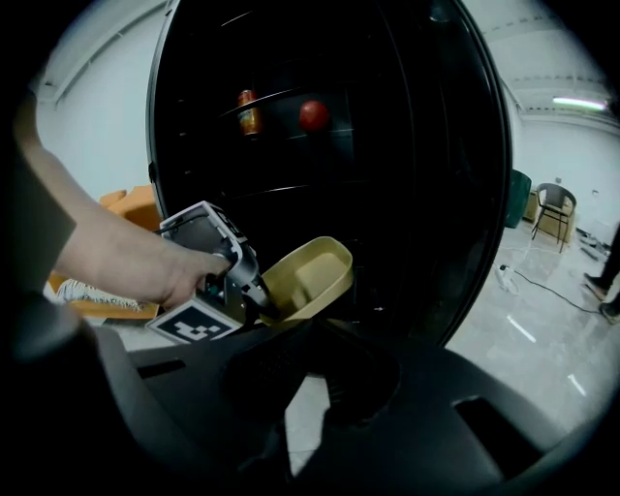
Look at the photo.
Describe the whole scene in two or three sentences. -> A dark shelved cabinet stands open in a bright white room, with a few items on a shelf and a yellowish bin below. On the left, a person's arm is holding a gripper with black-and-white markers near the bin. A chair and part of another person's legs are visible on the right side of the room, over a shiny floor.
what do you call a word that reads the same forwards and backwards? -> It's called a palindrome.
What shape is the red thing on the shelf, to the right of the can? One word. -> Round
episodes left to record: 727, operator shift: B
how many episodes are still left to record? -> There are 727 episodes left to record.
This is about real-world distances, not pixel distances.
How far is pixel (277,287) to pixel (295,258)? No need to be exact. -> 7cm
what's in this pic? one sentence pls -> A fisheye wrist-camera view shows a hand working a marker-tagged gripper that is reaching toward a yellowish bin in front of a dark, open shelved cabinet.
